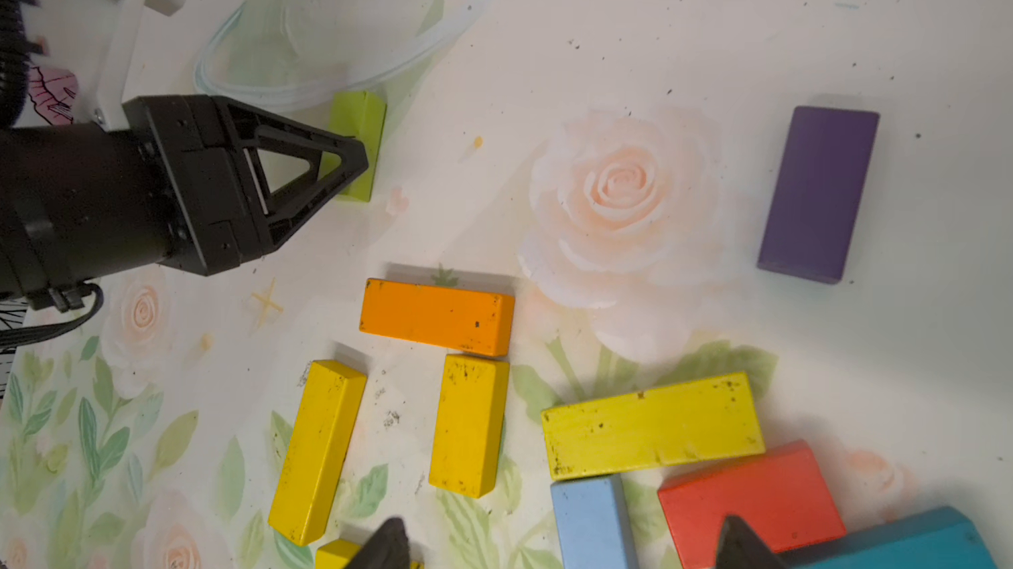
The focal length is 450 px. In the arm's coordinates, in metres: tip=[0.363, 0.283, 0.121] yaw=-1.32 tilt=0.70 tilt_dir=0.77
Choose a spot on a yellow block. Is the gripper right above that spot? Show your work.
Yellow block: at (649, 423)
Spot straight below the gripper: (656, 436)
Gap right in the picture ≈ -0.002 m
Gap up in the picture ≈ 0.005 m
Picture right, in the arm's axes = (cos(yaw), sin(yaw)) = (cos(-1.32), sin(-1.32)) = (0.248, -0.969)
Picture up, in the arm's axes = (-sin(yaw), cos(yaw)) = (0.969, 0.248)
Move = gap right * picture right + gap up * picture up = -0.002 * (0.248, -0.969) + 0.005 * (0.969, 0.248) = (0.004, 0.003) m
Target = tip + move = (0.363, 0.283) + (0.004, 0.003) = (0.367, 0.286) m
Distance to move = sqrt(0.004^2 + 0.003^2) = 0.005 m
Lined up (within 0.02 m)? 0.005 < 0.02, so yes
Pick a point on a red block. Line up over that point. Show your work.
Red block: at (752, 503)
Spot straight below the gripper: (656, 436)
Gap right in the picture ≈ 0.036 m
Gap up in the picture ≈ -0.020 m
Picture right, in the arm's axes = (cos(yaw), sin(yaw)) = (cos(-1.32), sin(-1.32)) = (0.248, -0.969)
Picture up, in the arm's axes = (-sin(yaw), cos(yaw)) = (0.969, 0.248)
Move = gap right * picture right + gap up * picture up = 0.036 * (0.248, -0.969) + (-0.020) * (0.969, 0.248) = (-0.010, -0.040) m
Target = tip + move = (0.363, 0.283) + (-0.010, -0.040) = (0.353, 0.243) m
Distance to move = sqrt((-0.010)^2 + (-0.040)^2) = 0.041 m
Lined up before the move (within 0.02 m)? 0.041 >= 0.02, so no
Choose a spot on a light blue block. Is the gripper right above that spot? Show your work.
Light blue block: at (598, 558)
Spot straight below the gripper: (656, 436)
Gap right in the picture ≈ -0.025 m
Gap up in the picture ≈ -0.047 m
Picture right, in the arm's axes = (cos(yaw), sin(yaw)) = (cos(-1.32), sin(-1.32)) = (0.248, -0.969)
Picture up, in the arm's axes = (-sin(yaw), cos(yaw)) = (0.969, 0.248)
Move = gap right * picture right + gap up * picture up = -0.025 * (0.248, -0.969) + (-0.047) * (0.969, 0.248) = (-0.052, 0.013) m
Target = tip + move = (0.363, 0.283) + (-0.052, 0.013) = (0.311, 0.296) m
Distance to move = sqrt((-0.052)^2 + 0.013^2) = 0.054 m
Lined up (within 0.02 m)? 0.054 >= 0.02, so no
